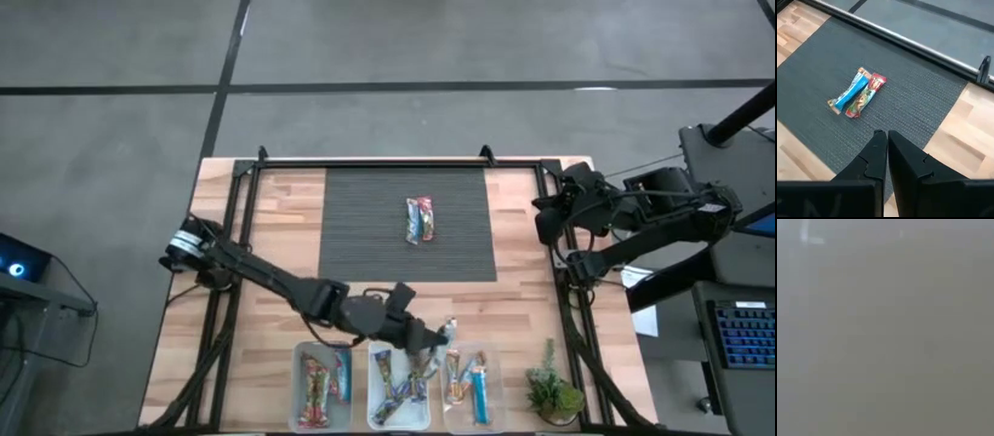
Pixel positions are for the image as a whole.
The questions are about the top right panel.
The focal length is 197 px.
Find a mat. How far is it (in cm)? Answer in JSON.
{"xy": [921, 102], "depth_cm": 46.7}
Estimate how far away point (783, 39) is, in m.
0.65
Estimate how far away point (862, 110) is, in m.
0.48
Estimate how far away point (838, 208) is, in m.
0.04
